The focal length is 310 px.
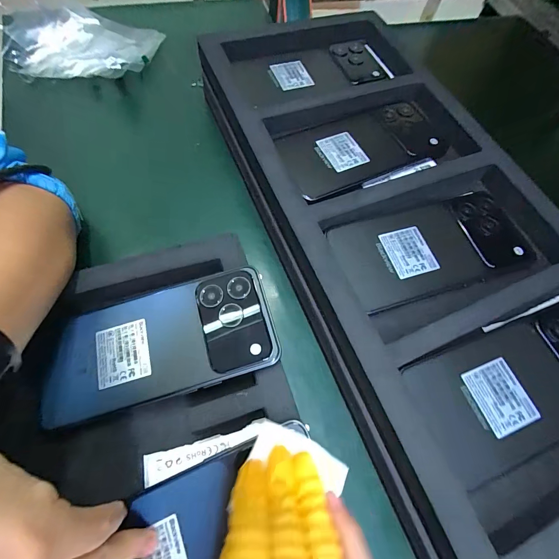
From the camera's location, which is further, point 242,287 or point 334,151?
point 334,151

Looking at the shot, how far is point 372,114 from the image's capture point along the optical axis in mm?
313

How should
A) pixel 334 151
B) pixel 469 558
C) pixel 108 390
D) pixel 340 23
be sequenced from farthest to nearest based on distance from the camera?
pixel 340 23
pixel 334 151
pixel 108 390
pixel 469 558

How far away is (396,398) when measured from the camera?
0.609 ft

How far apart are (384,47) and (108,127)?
0.368 metres

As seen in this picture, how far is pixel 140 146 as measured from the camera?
45.3 centimetres

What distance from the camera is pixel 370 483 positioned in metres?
0.220

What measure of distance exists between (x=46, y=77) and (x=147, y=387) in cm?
38.4

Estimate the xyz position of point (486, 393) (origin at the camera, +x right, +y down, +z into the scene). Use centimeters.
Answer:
(13.5, 7.4, 20.1)

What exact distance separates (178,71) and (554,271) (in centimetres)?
44.3

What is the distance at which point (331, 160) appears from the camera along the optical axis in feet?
0.908

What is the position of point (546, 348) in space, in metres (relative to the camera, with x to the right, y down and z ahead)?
(0.187, 0.049, 0.217)

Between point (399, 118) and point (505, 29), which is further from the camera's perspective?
point (505, 29)

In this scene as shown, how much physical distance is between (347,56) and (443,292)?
28.3 centimetres

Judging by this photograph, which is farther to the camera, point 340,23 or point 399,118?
point 340,23

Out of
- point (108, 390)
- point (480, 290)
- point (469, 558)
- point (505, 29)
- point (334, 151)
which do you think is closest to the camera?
point (469, 558)

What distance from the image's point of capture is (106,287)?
0.229 meters

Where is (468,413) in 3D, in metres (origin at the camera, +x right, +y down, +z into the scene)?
(0.120, 0.085, 0.196)

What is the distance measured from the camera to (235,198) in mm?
538

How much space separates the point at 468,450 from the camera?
0.185 m

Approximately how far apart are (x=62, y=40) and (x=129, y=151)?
0.137 metres

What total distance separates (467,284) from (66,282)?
0.297 m

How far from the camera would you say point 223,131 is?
1.103 feet
